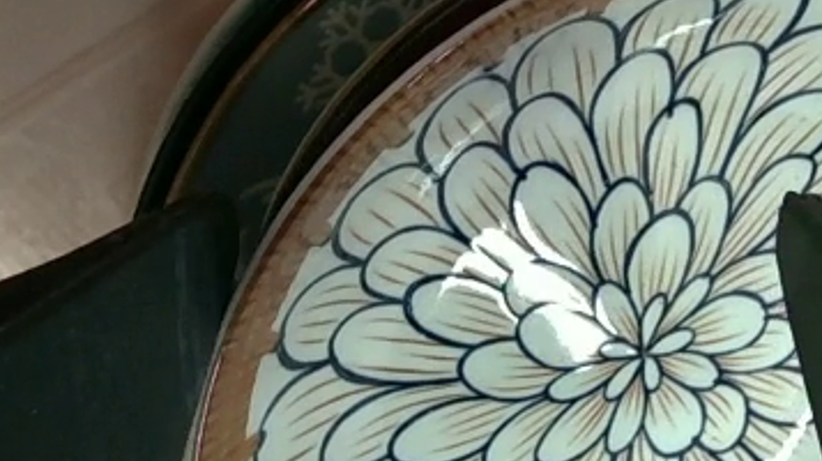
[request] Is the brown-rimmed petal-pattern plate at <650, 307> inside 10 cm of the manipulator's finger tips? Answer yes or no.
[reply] Yes
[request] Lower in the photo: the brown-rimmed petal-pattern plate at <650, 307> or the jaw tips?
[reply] The brown-rimmed petal-pattern plate at <650, 307>
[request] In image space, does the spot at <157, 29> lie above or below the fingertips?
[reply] Above
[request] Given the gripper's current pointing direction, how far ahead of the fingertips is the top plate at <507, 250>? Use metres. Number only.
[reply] 0.013
